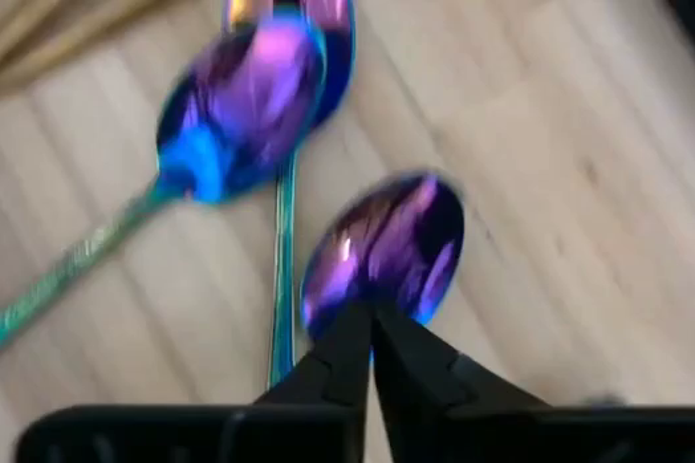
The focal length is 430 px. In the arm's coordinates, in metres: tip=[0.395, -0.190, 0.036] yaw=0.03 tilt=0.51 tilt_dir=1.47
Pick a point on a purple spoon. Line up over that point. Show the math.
Purple spoon: at (390, 246)
Spot straight below the gripper: (357, 311)
Error right in the picture ≈ 0.007 m
Error up in the picture ≈ 0.019 m
Picture right, in the arm's axes = (cos(yaw), sin(yaw)) = (cos(0.03), sin(0.03)) = (1.000, 0.030)
Picture up, in the arm's axes = (-sin(yaw), cos(yaw)) = (-0.030, 1.000)
Move = error right * picture right + error up * picture up = 0.007 * (1.000, 0.030) + 0.019 * (-0.030, 1.000) = (0.006, 0.019) m
New position = tip + move = (0.395, -0.190) + (0.006, 0.019) = (0.401, -0.171) m
Length of the move = sqrt(0.006^2 + 0.019^2) = 0.01992 m
Lined up already (within 0.02 m)? 0.01992 < 0.02, so yes
